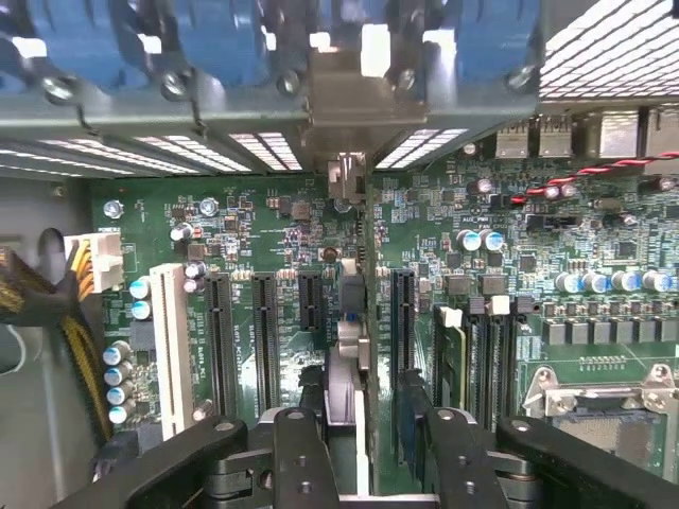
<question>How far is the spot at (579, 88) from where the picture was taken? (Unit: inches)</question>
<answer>Close to 5.3 in.</answer>
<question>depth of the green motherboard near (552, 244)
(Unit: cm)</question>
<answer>About 18.8 cm.</answer>
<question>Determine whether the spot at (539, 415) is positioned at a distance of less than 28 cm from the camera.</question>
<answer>Yes.</answer>
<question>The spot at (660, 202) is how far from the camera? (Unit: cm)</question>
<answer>I'd say 18.8 cm.</answer>
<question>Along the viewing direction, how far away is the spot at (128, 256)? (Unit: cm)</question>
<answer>18.4 cm, roughly.</answer>
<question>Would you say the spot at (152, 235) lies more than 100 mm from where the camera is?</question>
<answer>Yes.</answer>
